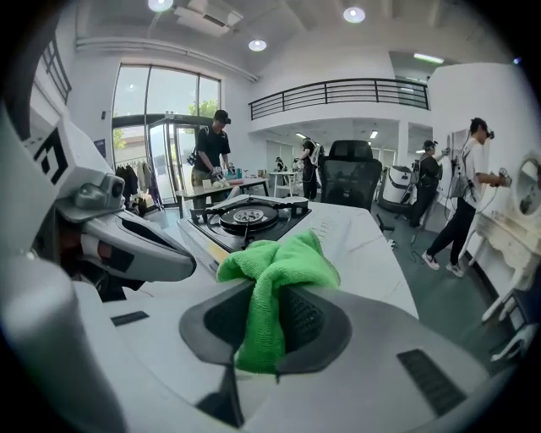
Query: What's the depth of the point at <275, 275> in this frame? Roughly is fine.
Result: Looks like 8 centimetres.
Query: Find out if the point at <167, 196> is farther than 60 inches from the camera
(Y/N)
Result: Y.
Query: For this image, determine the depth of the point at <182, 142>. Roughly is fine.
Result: Depth: 313 centimetres.
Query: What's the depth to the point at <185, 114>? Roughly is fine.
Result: I'd estimate 289 centimetres.
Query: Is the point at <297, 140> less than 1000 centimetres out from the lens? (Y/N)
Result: Y.
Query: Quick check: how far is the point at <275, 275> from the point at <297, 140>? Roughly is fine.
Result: Straight line: 668 centimetres.
